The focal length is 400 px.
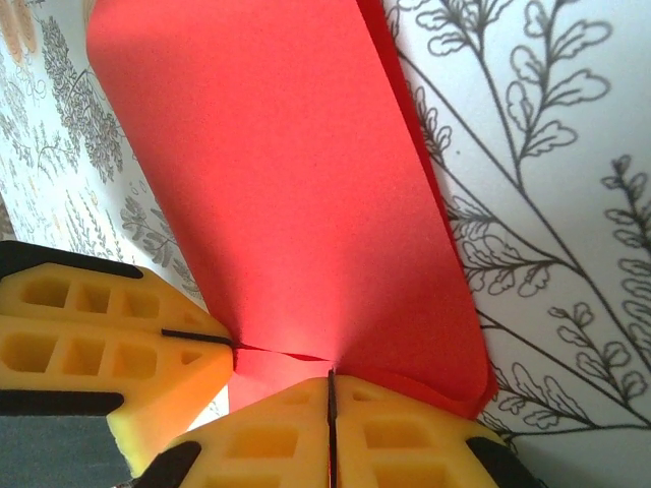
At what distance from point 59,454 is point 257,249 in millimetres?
64

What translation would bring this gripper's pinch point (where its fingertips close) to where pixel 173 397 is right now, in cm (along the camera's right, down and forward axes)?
(-4.1, 0.4, 0.9)

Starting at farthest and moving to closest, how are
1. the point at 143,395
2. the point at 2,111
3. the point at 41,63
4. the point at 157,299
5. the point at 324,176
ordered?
the point at 2,111, the point at 41,63, the point at 157,299, the point at 143,395, the point at 324,176

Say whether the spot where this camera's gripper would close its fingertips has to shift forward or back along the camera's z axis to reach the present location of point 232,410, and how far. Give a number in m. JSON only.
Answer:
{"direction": "forward", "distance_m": 0.050}

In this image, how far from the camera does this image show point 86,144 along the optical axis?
0.18 meters

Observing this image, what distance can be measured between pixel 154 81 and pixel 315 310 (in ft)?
0.24

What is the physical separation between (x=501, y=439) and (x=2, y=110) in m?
0.40

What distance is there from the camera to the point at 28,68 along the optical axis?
21.3 centimetres

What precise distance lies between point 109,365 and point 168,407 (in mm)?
18

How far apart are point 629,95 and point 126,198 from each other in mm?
166

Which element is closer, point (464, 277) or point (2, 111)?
point (464, 277)

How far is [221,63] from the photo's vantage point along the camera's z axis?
8.2cm

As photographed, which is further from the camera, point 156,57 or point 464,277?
point 156,57

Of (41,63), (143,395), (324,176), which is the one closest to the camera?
(324,176)

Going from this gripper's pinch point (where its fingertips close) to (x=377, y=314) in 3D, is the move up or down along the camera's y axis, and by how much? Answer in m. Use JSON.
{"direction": "up", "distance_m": 0.022}

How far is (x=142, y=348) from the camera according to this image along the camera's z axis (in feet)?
0.34

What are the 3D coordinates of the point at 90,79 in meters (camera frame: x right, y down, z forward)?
(-0.092, -0.063, 0.151)

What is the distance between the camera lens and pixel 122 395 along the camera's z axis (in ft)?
0.30

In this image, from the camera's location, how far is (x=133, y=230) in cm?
16.8

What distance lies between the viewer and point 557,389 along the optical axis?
2.17 inches

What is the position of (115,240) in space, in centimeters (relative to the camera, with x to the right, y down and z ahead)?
(-10.4, -0.2, 19.2)

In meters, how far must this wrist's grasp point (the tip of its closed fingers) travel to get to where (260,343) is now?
0.03

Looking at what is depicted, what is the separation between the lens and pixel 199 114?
0.10 meters

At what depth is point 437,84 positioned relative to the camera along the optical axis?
0.05 metres

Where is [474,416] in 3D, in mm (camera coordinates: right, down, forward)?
(25, 29, 67)

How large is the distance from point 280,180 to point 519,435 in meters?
0.06
